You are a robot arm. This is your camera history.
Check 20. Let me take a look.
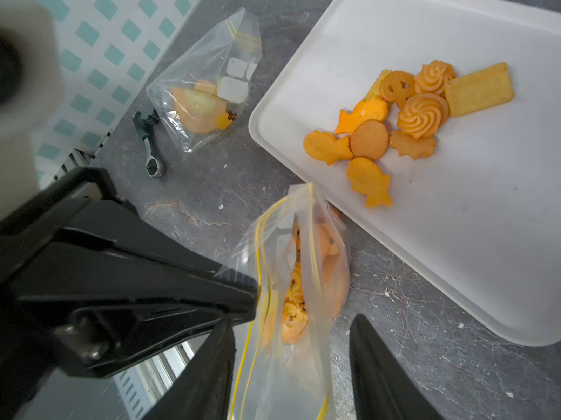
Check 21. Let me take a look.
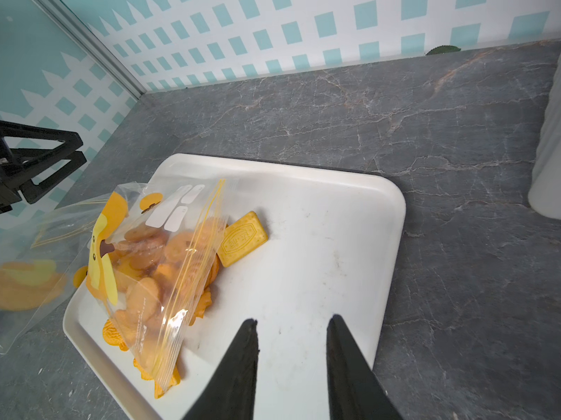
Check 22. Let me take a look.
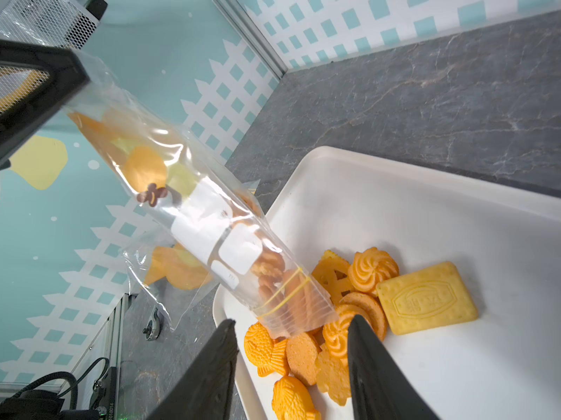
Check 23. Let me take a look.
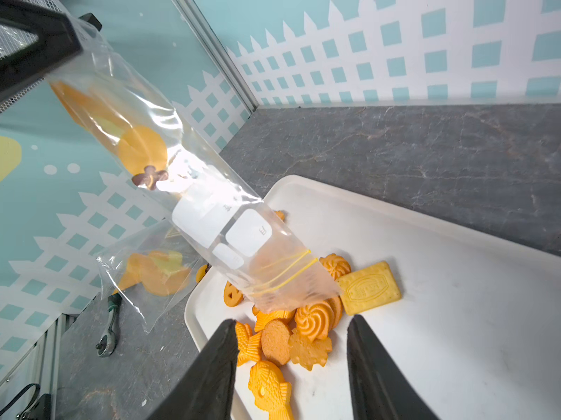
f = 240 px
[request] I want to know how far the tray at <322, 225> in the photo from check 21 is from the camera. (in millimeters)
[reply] Somewhere near 242mm.
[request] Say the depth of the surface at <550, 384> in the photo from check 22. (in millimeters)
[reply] The camera is 123mm from the surface at <550, 384> in the photo from check 22.
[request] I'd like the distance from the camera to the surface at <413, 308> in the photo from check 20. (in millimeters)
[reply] I'd say 229mm.
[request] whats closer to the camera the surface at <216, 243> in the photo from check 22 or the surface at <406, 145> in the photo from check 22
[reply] The surface at <216, 243> in the photo from check 22 sits closer.
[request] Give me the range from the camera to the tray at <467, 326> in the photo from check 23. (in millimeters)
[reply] Depth: 194mm.
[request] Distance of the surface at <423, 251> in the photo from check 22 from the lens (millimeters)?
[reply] Close to 194mm.
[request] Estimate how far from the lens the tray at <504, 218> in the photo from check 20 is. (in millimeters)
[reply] The tray at <504, 218> in the photo from check 20 sits about 212mm away.
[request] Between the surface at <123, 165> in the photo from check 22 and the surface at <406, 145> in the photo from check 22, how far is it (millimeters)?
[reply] They're about 263mm apart.
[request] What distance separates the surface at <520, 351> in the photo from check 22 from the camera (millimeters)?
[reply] About 135mm.
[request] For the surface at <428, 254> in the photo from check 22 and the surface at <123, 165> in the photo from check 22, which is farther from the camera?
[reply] It's the surface at <428, 254> in the photo from check 22.
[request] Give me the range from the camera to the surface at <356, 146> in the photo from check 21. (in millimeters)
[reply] Somewhere near 274mm.
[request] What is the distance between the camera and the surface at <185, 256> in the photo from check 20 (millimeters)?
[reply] Its depth is about 100mm.
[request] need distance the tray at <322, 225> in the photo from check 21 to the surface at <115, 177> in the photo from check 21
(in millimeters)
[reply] About 455mm apart.
